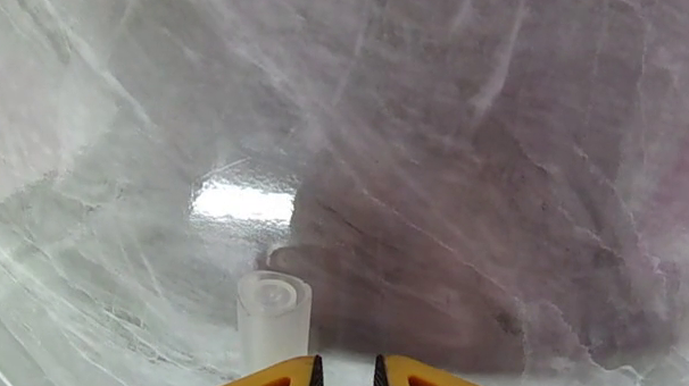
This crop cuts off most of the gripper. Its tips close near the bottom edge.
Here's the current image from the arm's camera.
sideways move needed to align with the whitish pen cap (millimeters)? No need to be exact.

left: 18 millimeters

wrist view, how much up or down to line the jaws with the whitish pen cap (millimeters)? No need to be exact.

up: 7 millimeters

